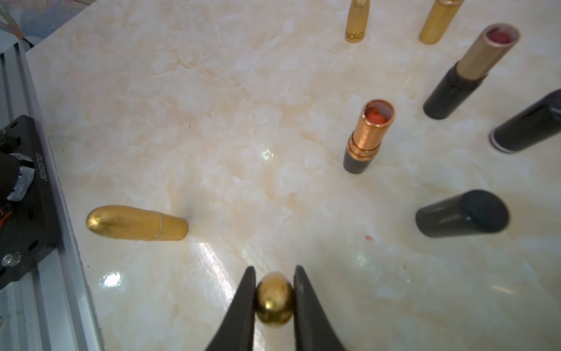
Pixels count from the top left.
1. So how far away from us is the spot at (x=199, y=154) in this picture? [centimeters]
The camera is 19.3 cm from the spot at (x=199, y=154).
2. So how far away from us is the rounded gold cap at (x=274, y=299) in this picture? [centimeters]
The camera is 8.0 cm from the rounded gold cap at (x=274, y=299).
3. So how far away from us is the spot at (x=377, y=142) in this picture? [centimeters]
The camera is 11.5 cm from the spot at (x=377, y=142).
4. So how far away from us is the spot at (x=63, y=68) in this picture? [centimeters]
The camera is 29.7 cm from the spot at (x=63, y=68).
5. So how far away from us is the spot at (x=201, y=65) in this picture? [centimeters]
The camera is 23.6 cm from the spot at (x=201, y=65).
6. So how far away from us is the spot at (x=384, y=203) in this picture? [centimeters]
The camera is 14.5 cm from the spot at (x=384, y=203).
